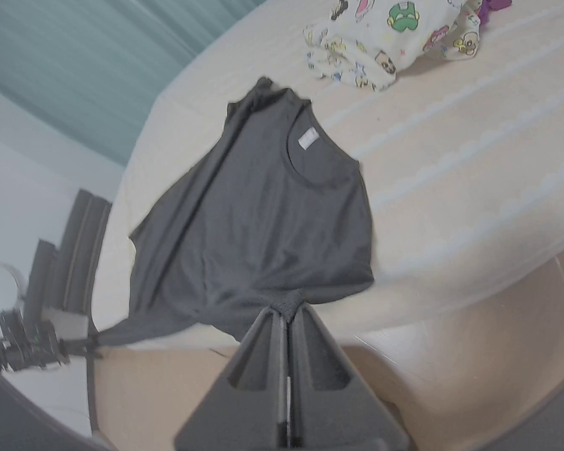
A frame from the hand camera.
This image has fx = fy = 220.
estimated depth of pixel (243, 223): 341 millimeters.
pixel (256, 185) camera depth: 351 millimeters.
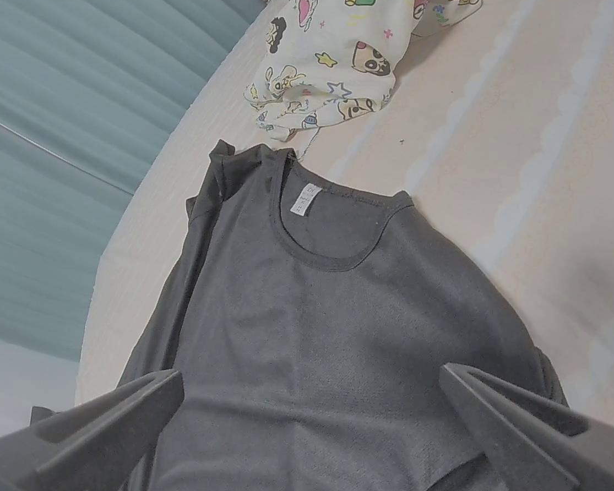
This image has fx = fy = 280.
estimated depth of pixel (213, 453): 212 millimeters.
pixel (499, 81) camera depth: 166 millimeters.
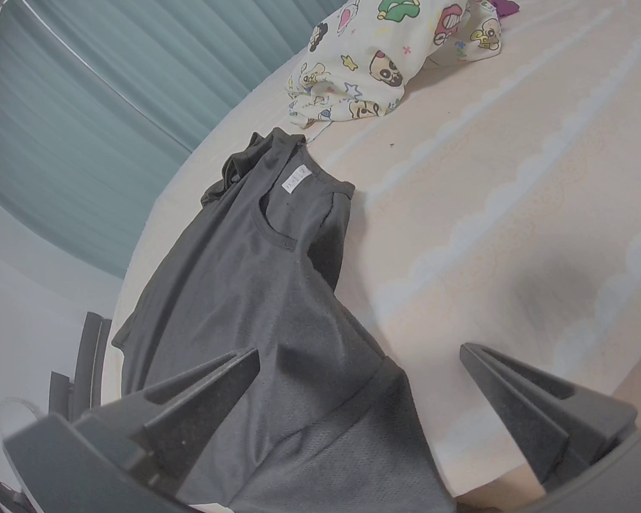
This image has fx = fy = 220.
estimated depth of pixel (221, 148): 582 millimeters.
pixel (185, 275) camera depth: 300 millimeters.
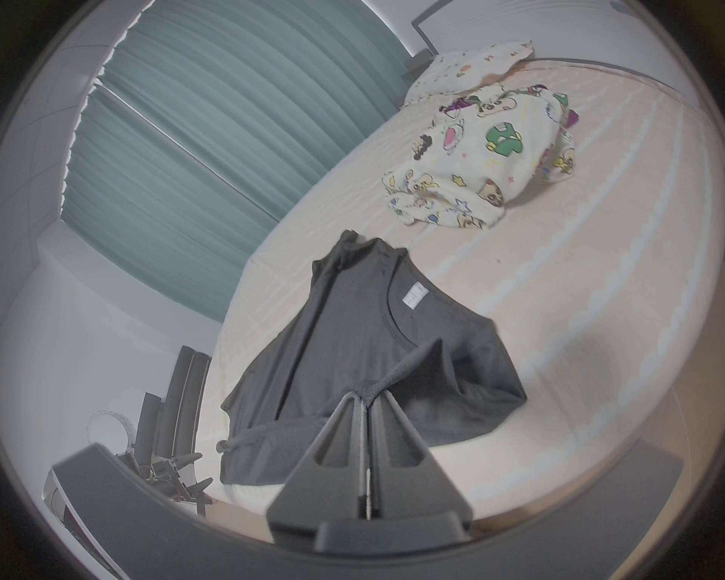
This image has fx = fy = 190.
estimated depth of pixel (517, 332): 149 millimeters.
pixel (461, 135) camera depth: 200 millimeters.
